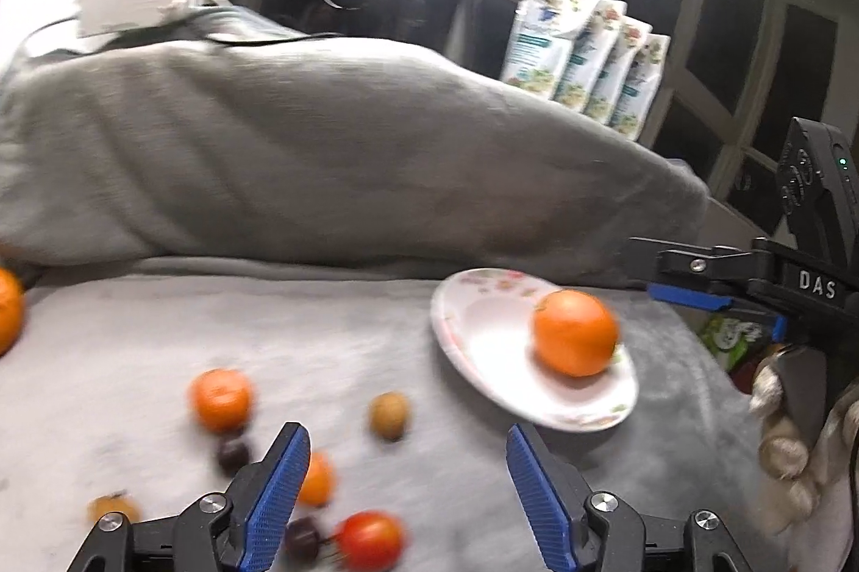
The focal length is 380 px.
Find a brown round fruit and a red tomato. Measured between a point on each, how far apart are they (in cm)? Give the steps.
Brown round fruit: at (389, 413), depth ≈ 20.9 cm
Red tomato: at (369, 542), depth ≈ 14.5 cm
Offset in the image plane ≈ 4.6 cm
Depth offset = 20.9 − 14.5 = 6.4 cm
Total distance = √(offset in the image plane² + depth offset²) = √(4.6² + 6.4²) = 7.9 cm
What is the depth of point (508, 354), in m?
0.297
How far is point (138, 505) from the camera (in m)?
0.141
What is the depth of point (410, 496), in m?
0.191
